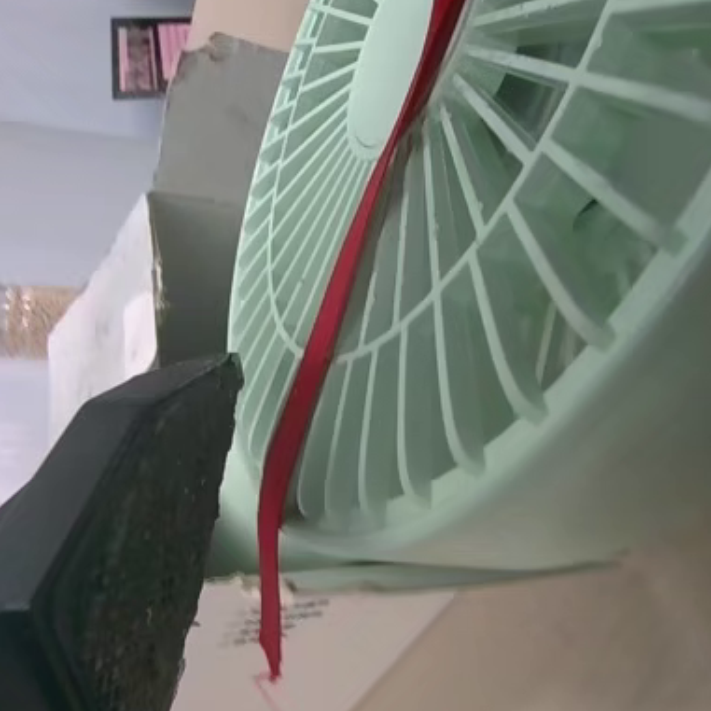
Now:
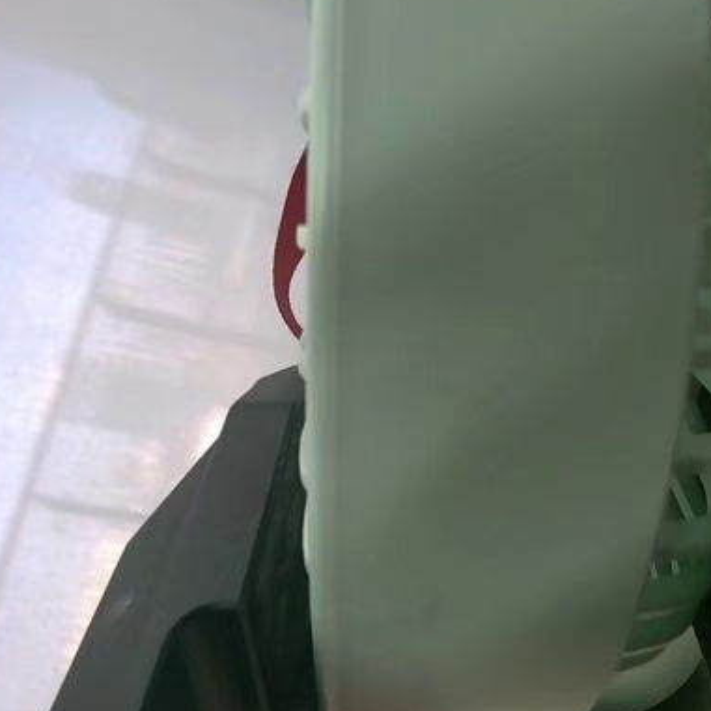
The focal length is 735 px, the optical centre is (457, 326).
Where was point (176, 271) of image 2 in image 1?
out of view
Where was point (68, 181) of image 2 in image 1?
out of view
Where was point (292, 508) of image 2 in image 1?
on the gripper
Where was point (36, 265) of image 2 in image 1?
out of view
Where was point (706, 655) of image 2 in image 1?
on the gripper
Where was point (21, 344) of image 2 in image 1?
out of view
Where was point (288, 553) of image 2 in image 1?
on the gripper
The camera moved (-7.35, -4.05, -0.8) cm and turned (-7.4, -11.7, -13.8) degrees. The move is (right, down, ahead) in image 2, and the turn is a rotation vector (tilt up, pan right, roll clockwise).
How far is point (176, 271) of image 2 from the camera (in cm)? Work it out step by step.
Same point in image 1: out of view, so can't triangulate
Estimated depth ≈ 90.4 cm
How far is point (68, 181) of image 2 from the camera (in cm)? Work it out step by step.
Same point in image 1: out of view, so can't triangulate
Estimated depth ≈ 88.9 cm
